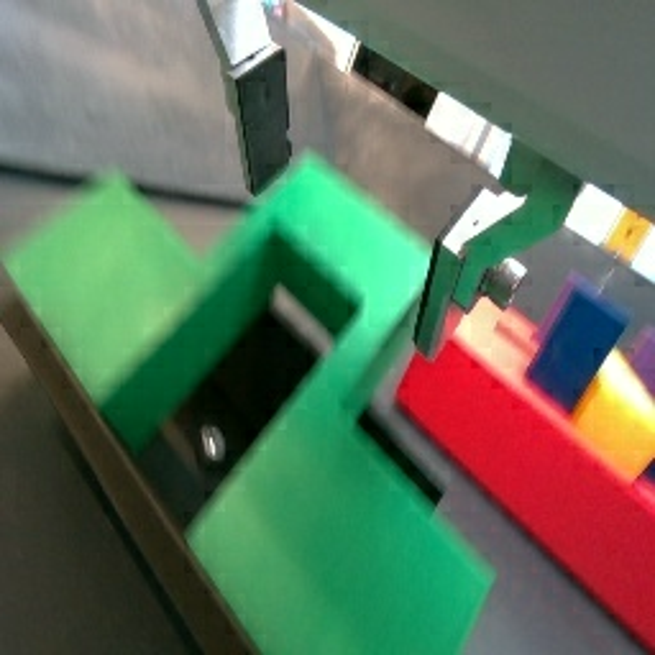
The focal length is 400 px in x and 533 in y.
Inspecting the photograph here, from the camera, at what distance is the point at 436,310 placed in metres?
0.116

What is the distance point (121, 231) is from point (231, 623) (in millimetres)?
104

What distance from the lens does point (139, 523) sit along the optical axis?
88 millimetres

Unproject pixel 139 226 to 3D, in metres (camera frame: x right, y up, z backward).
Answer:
(-0.063, 0.026, -0.139)

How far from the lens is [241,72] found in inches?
5.30

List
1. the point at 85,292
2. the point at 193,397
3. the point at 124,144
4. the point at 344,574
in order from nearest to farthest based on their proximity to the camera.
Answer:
the point at 344,574, the point at 85,292, the point at 193,397, the point at 124,144

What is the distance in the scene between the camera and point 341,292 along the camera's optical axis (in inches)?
5.40

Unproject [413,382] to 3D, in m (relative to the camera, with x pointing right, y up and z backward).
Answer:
(0.062, -0.028, -0.266)

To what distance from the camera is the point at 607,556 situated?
219 millimetres

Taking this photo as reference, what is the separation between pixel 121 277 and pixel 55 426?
1.87 inches

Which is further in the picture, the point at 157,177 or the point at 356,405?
the point at 157,177

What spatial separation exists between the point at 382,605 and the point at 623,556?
202 millimetres

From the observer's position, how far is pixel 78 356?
4.59 inches

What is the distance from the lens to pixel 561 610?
0.675 ft

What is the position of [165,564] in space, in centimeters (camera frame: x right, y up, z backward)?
(-3.3, -3.8, -8.5)

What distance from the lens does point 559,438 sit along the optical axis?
0.742 feet

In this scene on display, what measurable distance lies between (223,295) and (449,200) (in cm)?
47.7

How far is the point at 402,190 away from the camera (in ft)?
1.879

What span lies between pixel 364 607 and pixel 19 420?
0.121 m

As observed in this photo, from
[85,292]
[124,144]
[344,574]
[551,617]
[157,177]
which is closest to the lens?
[344,574]

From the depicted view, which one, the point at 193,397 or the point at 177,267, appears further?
the point at 193,397

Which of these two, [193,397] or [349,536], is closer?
[349,536]

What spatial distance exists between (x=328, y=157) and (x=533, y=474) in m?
0.450
